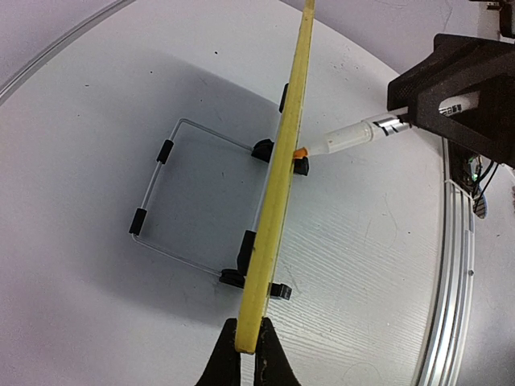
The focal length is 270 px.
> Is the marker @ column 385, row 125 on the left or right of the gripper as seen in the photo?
right
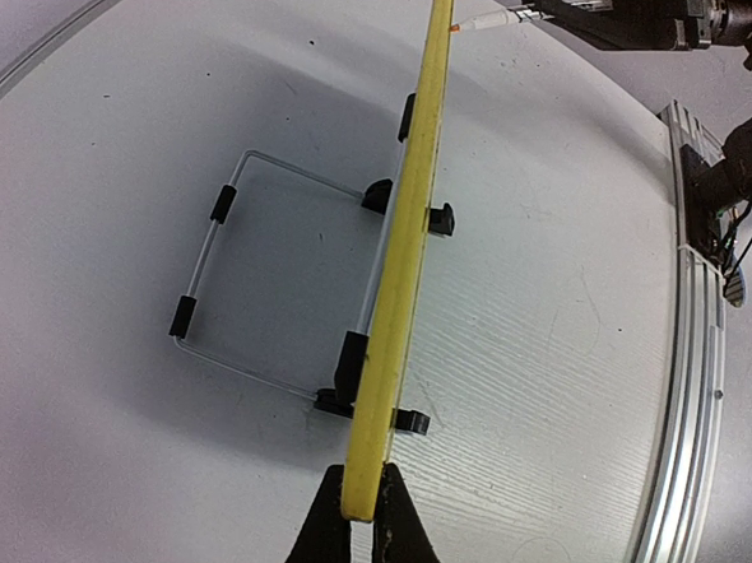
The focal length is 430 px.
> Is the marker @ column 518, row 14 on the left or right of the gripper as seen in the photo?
right
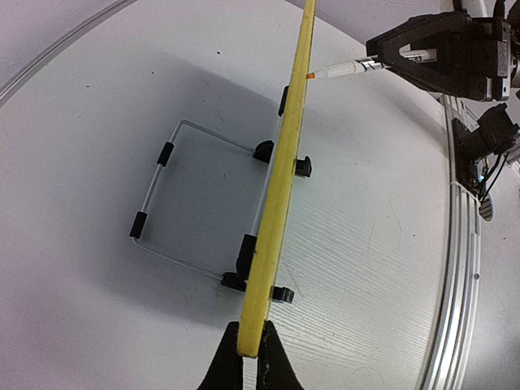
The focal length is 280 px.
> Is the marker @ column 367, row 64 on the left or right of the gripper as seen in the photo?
right
